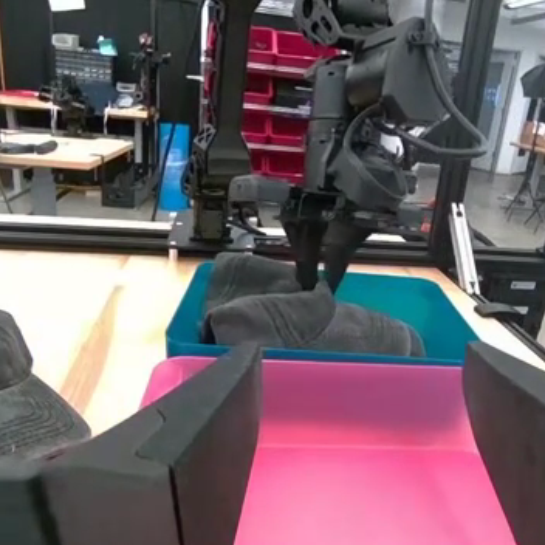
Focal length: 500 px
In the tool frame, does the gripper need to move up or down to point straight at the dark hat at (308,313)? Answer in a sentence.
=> You'd move down.
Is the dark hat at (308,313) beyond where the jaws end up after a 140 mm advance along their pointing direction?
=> yes
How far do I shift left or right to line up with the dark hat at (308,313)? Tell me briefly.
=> Close to 20 mm left.
